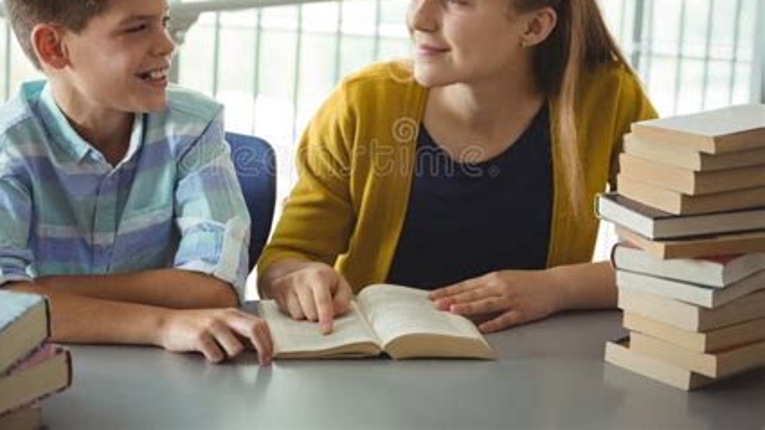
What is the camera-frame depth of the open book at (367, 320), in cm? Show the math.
Edges: (264, 321), (471, 321)
Real size across the line of sight ≈ 20.2 cm
Apparent size = 471 − 264 = 207 px
Focal length ≈ 2210 px
Depth = focal length × real size ÷ apparent size = 2210 × 20.2 ÷ 207 = 215.7 cm
